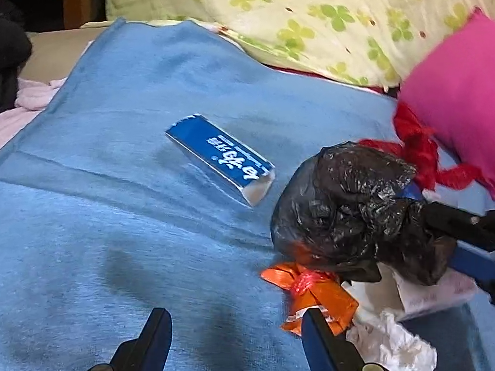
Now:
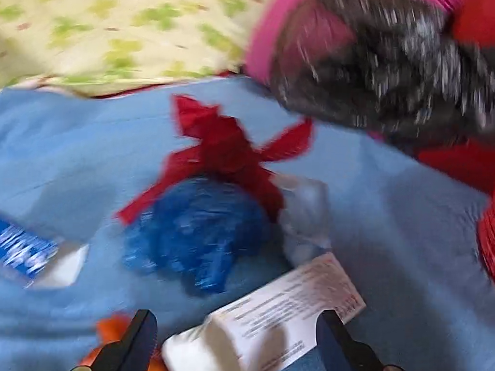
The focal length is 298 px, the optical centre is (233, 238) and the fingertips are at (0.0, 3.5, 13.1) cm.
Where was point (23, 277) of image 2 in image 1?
[232, 180]
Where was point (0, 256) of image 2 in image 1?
[212, 154]
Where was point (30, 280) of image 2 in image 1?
[240, 185]
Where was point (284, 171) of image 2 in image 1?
[440, 194]
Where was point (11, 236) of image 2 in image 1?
[226, 143]
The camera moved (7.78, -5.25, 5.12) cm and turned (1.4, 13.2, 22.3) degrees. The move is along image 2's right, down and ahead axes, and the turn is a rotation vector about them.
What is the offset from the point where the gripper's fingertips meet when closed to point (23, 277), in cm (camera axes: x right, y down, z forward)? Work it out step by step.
In image 1: (232, 180)
Lens distortion: too large to triangulate
Depth by eye ~ 16.3 cm
Right of the camera ~ -14.2 cm
Down from the camera ~ 2.6 cm
Offset = (right, down, depth) - fingertips = (-14.2, 2.6, 16.3) - (0.0, 3.5, 13.1) = (-14.2, -0.9, 3.2) cm
If I closed now, would that point be between the fingertips? no
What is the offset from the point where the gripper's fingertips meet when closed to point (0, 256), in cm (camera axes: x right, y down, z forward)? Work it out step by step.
In image 1: (212, 154)
Lens distortion: too large to triangulate
Depth by eye ~ 16.7 cm
Right of the camera ~ -17.0 cm
Down from the camera ~ 1.3 cm
Offset = (right, down, depth) - fingertips = (-17.0, 1.3, 16.7) - (0.0, 3.5, 13.1) = (-17.0, -2.2, 3.6) cm
If I closed now, would that point be between the fingertips? no
